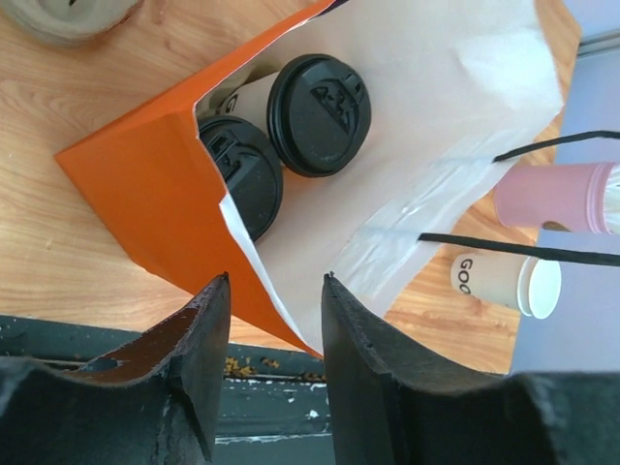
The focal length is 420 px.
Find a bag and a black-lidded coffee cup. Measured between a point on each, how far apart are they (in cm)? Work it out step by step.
Bag: at (452, 63), depth: about 26.4 cm
Black-lidded coffee cup: at (304, 104), depth: about 28.9 cm
Difference across the image: about 9.4 cm
Depth difference = 28.9 - 26.4 = 2.5 cm
Straight-line distance = sqrt(difference across the image^2 + depth difference^2) = sqrt(9.4^2 + 2.5^2) = 9.7 cm
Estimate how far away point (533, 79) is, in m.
0.238
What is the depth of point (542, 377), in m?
0.034
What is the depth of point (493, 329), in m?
0.743
